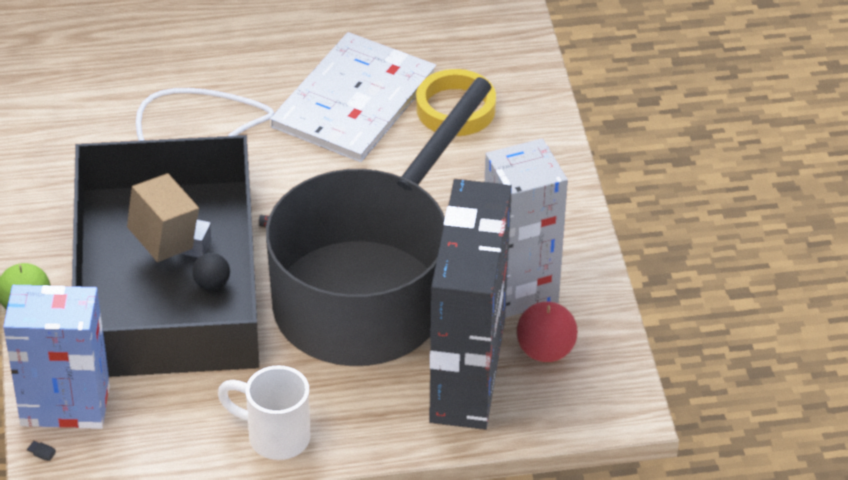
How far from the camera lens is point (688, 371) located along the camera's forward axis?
359.1 cm

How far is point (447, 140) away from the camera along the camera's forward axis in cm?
266.2

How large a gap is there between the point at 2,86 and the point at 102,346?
0.540m

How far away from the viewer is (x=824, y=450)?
3483 millimetres

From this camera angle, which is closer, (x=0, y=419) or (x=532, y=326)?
(x=532, y=326)

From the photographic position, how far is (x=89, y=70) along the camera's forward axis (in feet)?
9.601

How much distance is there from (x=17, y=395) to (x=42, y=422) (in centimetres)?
4.8

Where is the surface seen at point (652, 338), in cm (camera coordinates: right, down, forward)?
(35.6, 15.3, 363.9)

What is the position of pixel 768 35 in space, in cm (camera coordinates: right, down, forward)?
(61.2, -36.4, 415.7)

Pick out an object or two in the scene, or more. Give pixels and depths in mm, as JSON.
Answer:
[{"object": "mug", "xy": [273, 411], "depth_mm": 2434}, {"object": "pot", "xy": [361, 255], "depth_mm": 2697}]

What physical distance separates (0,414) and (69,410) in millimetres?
1057

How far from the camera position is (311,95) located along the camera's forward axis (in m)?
2.876

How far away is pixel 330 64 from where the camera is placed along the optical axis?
2.917 m

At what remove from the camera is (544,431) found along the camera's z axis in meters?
2.518

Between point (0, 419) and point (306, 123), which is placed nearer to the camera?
point (306, 123)

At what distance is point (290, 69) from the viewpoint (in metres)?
2.932

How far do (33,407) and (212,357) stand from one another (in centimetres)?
20.2

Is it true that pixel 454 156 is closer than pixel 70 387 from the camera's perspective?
No
